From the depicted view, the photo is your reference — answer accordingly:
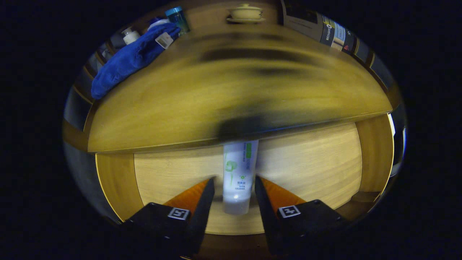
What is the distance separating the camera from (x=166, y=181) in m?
0.174

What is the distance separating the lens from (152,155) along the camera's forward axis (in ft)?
0.613

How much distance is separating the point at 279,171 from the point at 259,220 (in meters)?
0.107

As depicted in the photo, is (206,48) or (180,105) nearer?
(180,105)

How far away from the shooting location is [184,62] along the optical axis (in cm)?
7.7

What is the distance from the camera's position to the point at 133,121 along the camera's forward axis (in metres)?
0.063

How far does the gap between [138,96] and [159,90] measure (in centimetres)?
2.6

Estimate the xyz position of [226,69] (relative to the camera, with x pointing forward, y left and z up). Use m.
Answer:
(0.066, 0.005, 0.048)

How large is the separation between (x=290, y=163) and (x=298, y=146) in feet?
0.114

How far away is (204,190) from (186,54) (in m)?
0.161

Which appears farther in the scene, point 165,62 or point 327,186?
point 327,186

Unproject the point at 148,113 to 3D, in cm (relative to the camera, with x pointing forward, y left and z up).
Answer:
(6.2, 5.7, 1.6)

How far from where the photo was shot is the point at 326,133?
171 millimetres

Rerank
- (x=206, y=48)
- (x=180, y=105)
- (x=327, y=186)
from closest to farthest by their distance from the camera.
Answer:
(x=180, y=105), (x=206, y=48), (x=327, y=186)

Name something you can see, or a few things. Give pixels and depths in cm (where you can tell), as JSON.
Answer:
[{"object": "open drawer", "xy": [306, 169], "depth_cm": 16.1}, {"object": "white pump bottle", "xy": [130, 35]}, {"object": "teal-lidded jar", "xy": [178, 18]}, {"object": "blue cloth", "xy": [125, 61]}, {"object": "white tube", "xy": [238, 173], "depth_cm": 12.6}, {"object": "saucer", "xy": [246, 20]}]

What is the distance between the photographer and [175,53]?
0.293 ft

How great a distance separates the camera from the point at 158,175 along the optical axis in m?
0.178

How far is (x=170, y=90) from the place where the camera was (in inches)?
2.60
